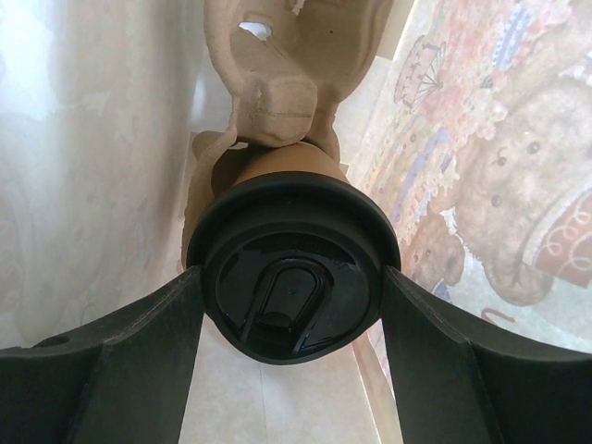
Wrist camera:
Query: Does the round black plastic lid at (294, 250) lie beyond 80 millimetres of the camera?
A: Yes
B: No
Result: A
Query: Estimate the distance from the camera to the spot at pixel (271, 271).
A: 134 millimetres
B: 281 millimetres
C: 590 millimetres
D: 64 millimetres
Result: A
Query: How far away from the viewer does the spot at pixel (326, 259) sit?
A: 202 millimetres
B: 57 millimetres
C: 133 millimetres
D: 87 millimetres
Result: C
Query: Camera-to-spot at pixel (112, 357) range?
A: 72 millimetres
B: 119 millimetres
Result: A
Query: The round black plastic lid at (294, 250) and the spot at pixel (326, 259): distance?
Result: 12 millimetres
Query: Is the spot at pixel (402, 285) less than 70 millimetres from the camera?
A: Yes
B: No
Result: B
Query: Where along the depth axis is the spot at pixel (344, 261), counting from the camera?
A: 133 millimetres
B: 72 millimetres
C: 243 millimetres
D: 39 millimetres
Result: A
